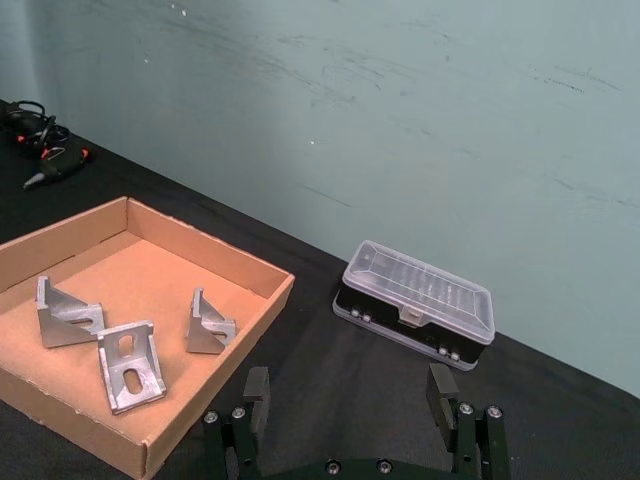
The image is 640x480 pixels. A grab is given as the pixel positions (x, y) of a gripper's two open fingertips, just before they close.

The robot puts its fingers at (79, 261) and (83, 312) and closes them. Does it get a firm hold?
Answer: No

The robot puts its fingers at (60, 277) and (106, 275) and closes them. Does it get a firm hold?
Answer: No

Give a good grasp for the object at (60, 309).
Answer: [[2, 327], [90, 314]]

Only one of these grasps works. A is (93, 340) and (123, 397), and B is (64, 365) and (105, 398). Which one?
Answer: A

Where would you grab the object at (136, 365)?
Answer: [[86, 389], [172, 361]]

